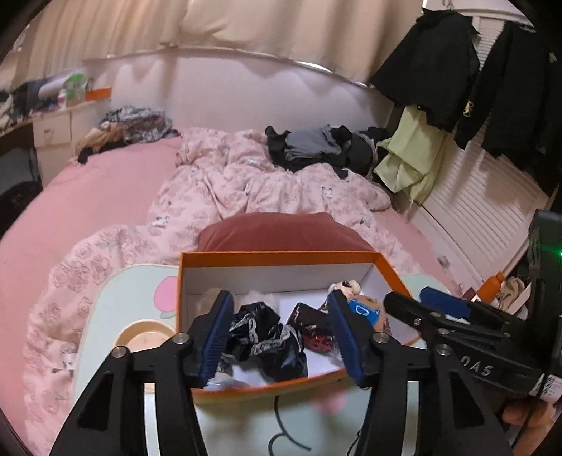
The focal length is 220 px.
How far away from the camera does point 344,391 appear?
0.17 m

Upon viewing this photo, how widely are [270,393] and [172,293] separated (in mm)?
154

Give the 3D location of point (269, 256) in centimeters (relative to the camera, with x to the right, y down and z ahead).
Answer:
(-1.2, 2.9, 21.8)

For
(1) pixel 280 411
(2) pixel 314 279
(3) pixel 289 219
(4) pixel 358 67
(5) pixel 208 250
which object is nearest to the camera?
(1) pixel 280 411

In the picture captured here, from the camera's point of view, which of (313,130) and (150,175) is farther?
(313,130)

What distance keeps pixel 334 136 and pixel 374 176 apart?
316 millimetres

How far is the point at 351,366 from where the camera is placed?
0.07 m

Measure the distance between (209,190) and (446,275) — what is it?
93.8 centimetres

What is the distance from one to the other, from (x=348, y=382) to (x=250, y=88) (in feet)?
4.39

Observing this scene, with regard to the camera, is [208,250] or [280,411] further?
[208,250]

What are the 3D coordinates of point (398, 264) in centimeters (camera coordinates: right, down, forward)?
(35.1, 10.7, 58.7)

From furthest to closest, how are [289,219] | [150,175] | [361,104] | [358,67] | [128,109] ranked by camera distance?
1. [361,104]
2. [358,67]
3. [128,109]
4. [150,175]
5. [289,219]

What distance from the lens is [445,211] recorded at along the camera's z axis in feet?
2.71

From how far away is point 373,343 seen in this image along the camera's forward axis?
68 mm

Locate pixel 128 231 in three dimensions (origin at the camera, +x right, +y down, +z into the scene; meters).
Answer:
(-0.266, 0.002, 0.319)

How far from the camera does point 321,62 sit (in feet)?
3.19

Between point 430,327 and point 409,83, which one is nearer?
point 430,327

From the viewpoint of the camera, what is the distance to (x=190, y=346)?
0.219 feet

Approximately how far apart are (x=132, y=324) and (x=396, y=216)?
1.13m

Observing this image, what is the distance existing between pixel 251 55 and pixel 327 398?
4.610 ft

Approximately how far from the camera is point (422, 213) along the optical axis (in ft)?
3.18

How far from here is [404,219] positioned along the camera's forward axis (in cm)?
102.6

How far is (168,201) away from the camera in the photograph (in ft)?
1.87
